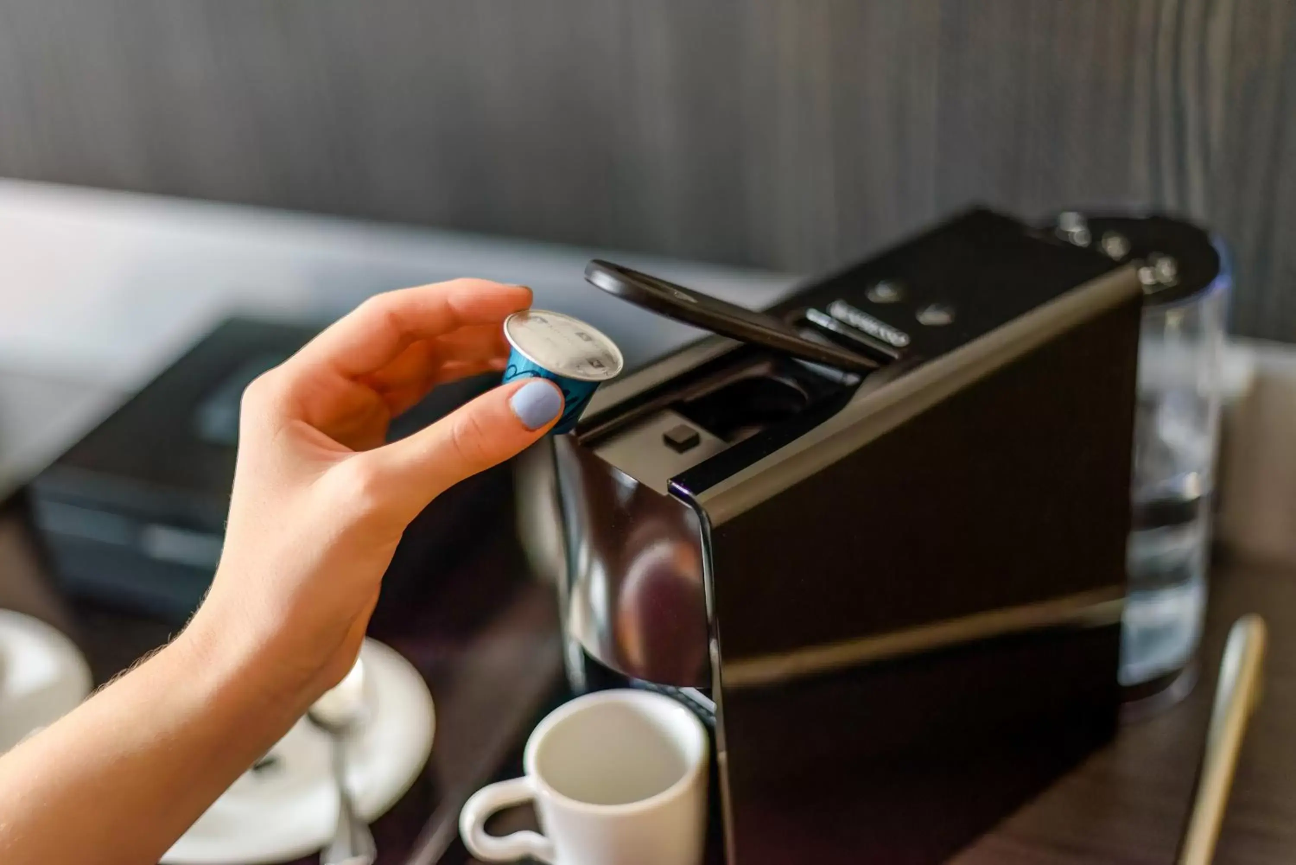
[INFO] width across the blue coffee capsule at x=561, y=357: 3.6 cm
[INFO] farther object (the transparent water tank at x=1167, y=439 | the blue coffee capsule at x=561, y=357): the transparent water tank
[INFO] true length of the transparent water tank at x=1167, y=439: 19.4 cm
